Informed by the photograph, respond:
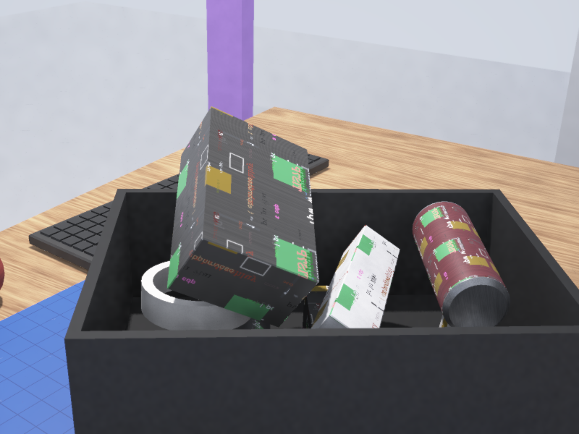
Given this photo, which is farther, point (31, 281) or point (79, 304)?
point (31, 281)

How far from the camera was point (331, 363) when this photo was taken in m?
0.543

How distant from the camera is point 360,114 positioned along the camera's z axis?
3781 millimetres

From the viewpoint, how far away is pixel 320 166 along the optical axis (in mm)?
1135

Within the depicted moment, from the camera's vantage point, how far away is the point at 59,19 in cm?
568.9

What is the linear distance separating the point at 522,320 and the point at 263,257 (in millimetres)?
268

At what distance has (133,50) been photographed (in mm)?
4880

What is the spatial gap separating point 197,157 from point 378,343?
22.1cm

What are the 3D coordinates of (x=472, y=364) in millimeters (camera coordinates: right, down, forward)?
(130, 105, 551)

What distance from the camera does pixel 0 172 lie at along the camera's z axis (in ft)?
9.767

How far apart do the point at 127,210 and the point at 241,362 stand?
0.897ft

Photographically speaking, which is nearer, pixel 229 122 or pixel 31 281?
pixel 229 122

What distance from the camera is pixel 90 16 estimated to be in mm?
5820

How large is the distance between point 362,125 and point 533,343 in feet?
2.766

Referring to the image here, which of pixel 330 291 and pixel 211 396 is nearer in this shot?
pixel 211 396

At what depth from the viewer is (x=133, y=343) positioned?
1.725ft

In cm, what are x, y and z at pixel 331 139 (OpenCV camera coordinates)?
(7.0, -12.7, 127.7)
